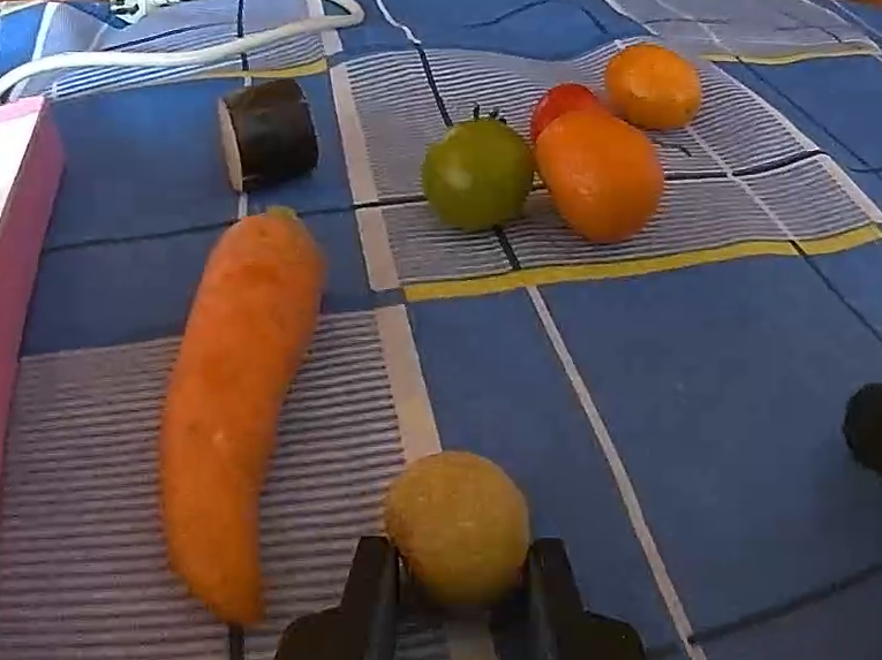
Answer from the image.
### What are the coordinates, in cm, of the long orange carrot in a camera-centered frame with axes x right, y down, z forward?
(-4.3, -0.8, 14.2)

